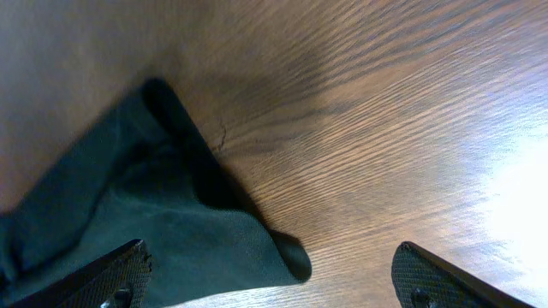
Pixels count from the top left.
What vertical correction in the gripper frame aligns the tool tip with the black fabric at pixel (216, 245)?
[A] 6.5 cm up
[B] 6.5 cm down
B
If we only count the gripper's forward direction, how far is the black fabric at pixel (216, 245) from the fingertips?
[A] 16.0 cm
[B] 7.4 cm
B
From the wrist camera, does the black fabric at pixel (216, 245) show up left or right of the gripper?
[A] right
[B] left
B
